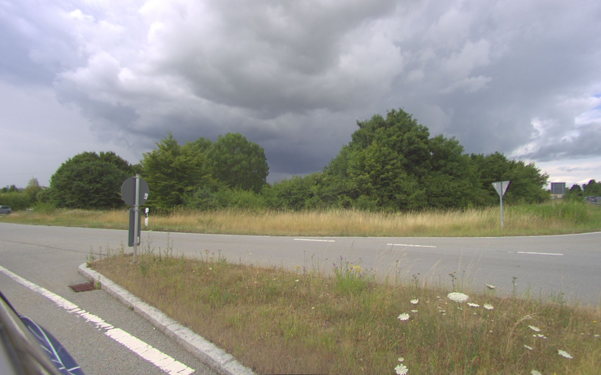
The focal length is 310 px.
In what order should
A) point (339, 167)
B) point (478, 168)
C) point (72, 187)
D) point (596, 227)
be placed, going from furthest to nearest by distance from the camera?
point (72, 187) > point (478, 168) > point (339, 167) > point (596, 227)

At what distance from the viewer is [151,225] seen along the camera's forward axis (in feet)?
52.2

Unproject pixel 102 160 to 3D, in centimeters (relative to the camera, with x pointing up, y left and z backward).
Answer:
(359, 2789, -4496)

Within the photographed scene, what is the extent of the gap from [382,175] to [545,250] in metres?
17.9

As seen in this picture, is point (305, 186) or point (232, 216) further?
point (305, 186)

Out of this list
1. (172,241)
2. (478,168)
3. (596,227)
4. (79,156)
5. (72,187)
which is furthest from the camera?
(79,156)

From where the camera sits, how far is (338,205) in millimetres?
25254

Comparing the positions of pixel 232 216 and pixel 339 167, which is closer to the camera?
pixel 232 216

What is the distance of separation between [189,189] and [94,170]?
19.2m

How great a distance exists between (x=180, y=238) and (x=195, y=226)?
504 centimetres

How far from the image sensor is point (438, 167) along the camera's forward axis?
29.3 metres

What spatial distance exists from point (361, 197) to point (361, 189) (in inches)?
60.6

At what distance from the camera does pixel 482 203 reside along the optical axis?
27.9m

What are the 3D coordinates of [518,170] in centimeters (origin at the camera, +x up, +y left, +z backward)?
(178, -2574, -3609)

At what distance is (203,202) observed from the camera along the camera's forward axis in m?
23.2

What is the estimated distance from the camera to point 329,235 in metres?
12.8

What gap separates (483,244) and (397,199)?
15.9 metres

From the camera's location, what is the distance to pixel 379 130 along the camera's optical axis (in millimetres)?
28843

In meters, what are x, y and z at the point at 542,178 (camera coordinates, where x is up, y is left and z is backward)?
(0.82, -26.47, -33.45)

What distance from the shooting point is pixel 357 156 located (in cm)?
2683

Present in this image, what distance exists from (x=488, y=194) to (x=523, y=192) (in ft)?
24.6

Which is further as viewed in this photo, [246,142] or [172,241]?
[246,142]

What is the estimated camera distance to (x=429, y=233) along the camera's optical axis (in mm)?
14326
